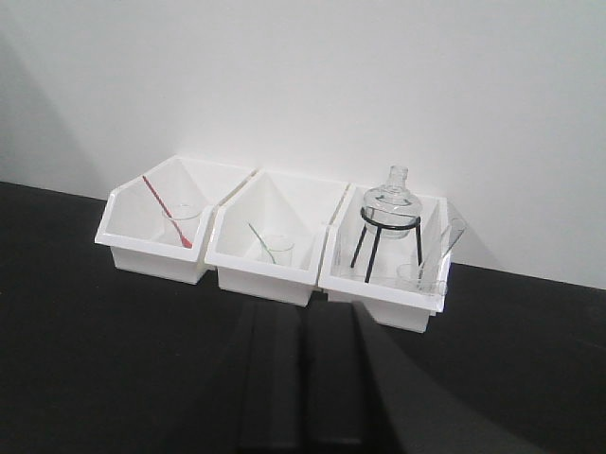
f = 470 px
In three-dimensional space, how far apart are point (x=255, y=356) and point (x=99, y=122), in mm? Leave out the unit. 847
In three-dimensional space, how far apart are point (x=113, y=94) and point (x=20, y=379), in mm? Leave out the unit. 499
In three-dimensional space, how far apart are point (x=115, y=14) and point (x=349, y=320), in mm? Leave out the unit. 790
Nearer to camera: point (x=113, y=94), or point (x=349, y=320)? point (x=349, y=320)
